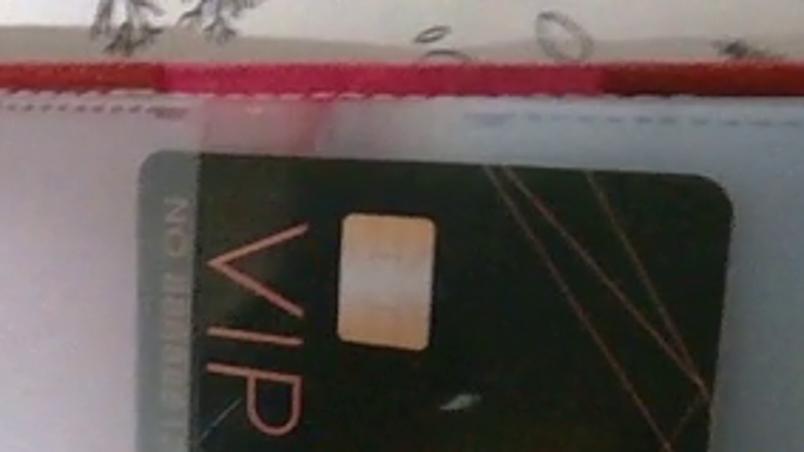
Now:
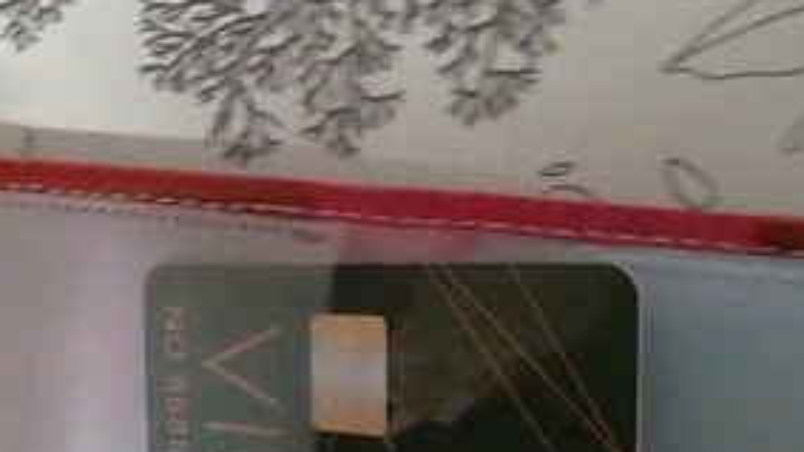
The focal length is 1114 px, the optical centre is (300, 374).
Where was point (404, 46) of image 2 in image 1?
out of view
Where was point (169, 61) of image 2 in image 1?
out of view
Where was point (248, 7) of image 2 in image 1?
out of view
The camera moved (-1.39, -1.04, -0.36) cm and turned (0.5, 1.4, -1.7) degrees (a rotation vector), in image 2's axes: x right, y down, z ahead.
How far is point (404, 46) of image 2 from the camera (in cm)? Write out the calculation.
Match in image 1: out of view, so can't triangulate
Depth ≈ 11.0 cm
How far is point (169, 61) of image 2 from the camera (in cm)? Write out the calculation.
Match in image 1: out of view, so can't triangulate
Depth ≈ 12.2 cm
